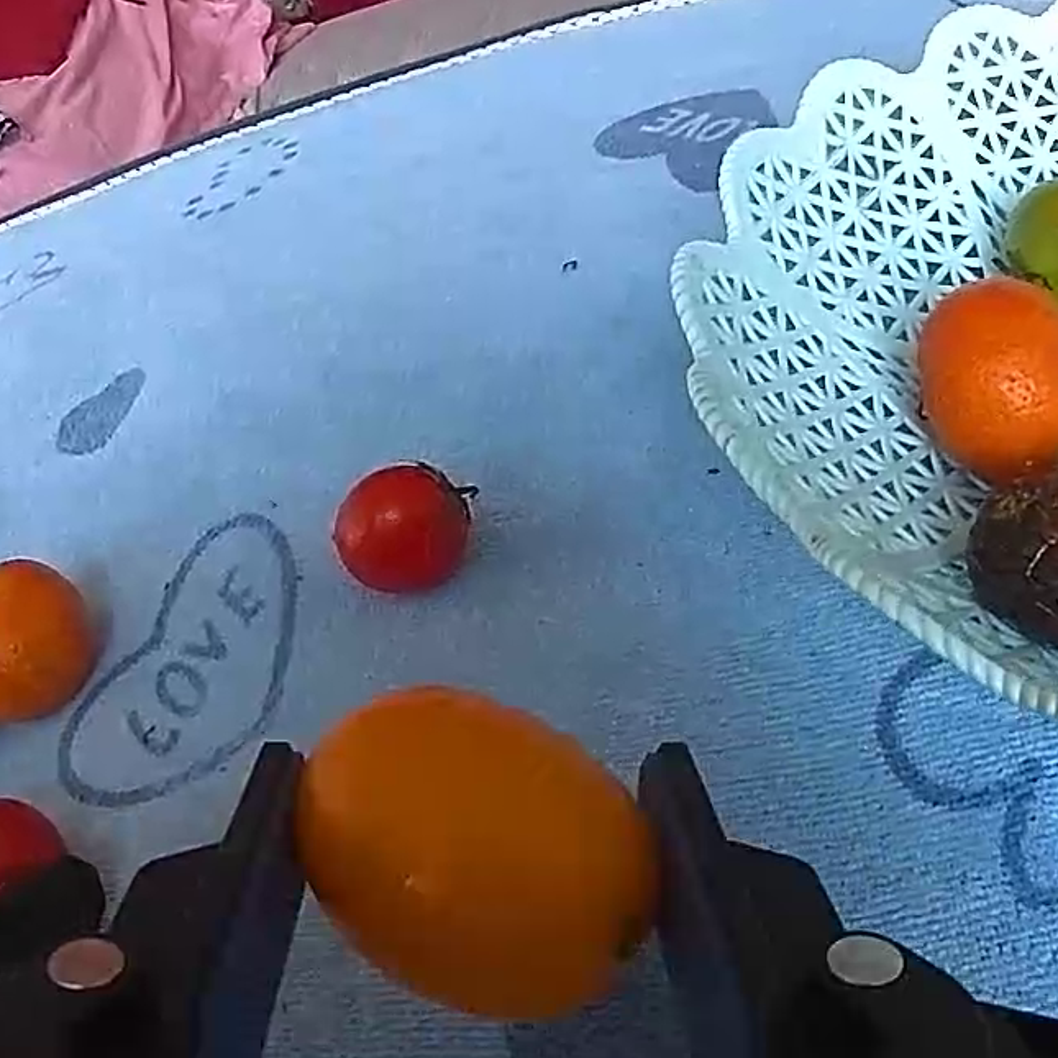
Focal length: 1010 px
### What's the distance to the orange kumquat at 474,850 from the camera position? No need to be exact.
10 centimeters

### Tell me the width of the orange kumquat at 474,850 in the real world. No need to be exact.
4 centimeters

